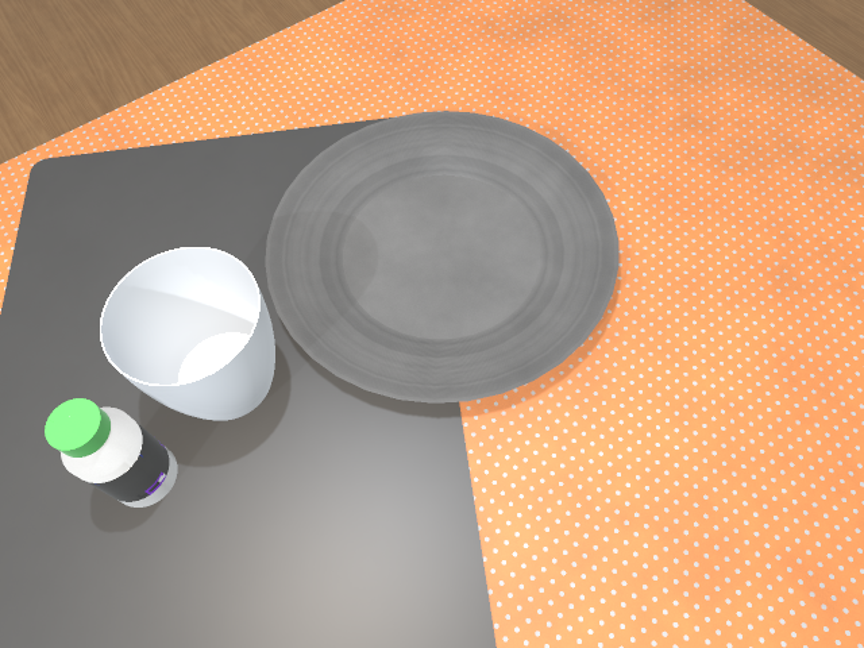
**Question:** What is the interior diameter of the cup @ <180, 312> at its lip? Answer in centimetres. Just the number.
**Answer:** 9.3

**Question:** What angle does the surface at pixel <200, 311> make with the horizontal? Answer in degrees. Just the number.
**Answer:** 78

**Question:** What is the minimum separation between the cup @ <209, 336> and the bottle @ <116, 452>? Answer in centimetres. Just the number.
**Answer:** 1.5

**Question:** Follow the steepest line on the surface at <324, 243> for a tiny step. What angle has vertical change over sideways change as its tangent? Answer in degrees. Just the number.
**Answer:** 17

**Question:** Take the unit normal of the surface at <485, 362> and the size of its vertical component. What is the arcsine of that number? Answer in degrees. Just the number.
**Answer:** 73

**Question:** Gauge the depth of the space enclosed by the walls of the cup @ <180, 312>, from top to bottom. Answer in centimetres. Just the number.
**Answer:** 8.8

